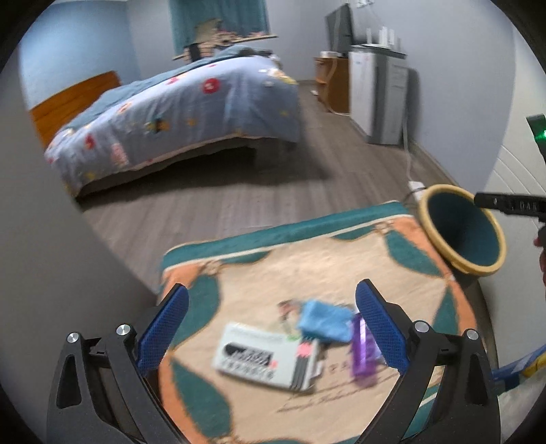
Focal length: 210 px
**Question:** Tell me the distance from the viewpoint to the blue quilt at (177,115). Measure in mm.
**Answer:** Approximately 768 millimetres.

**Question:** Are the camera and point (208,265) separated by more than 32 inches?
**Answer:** nope

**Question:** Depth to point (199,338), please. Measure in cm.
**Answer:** I'd say 27 centimetres.

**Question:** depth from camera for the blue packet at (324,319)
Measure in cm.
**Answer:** Somewhere near 25 centimetres.

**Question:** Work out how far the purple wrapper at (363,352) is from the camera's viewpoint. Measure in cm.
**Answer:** Close to 21 centimetres.

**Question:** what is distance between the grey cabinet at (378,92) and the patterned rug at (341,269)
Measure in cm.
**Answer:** About 106 centimetres.

